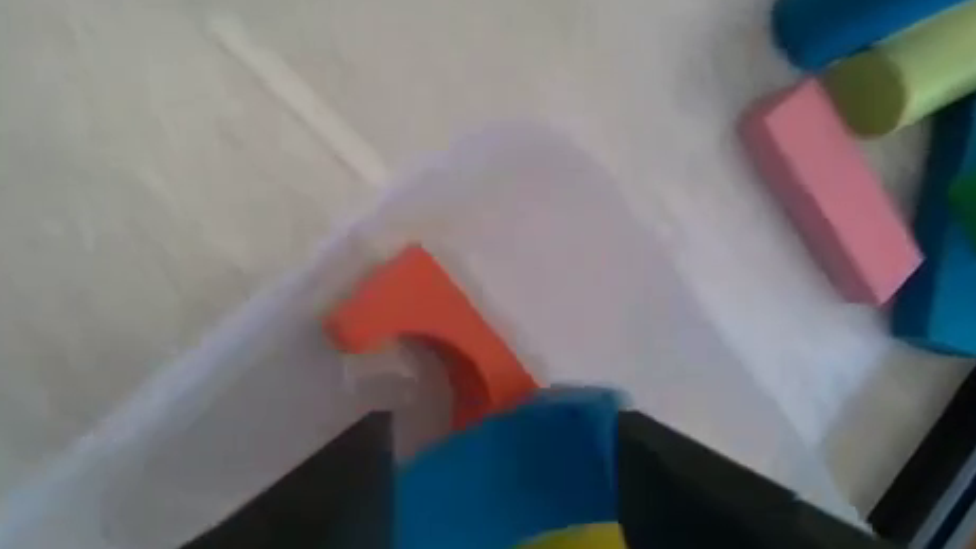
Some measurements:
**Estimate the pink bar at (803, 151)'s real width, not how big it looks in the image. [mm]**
~29 mm

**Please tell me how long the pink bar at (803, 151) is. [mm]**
~78 mm

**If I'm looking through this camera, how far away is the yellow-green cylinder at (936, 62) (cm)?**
~22 cm

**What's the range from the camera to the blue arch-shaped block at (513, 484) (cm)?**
~13 cm

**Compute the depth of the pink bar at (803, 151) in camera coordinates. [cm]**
~22 cm

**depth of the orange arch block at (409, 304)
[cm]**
~17 cm

